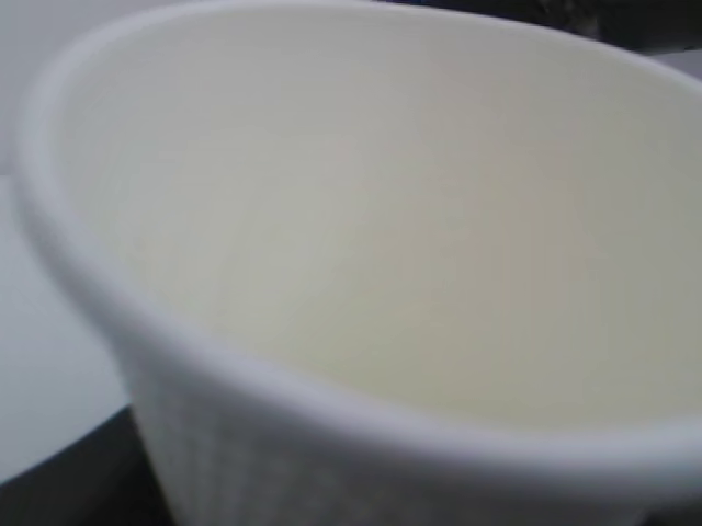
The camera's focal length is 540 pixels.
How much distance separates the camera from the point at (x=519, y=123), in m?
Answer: 0.098 m
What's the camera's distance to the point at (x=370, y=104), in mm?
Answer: 102 mm
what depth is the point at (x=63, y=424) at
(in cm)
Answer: 21.7 cm
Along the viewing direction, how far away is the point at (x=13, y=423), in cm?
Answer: 21.5 cm
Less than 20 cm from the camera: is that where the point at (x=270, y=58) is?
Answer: yes
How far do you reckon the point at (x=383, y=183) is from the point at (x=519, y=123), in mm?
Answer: 29 mm
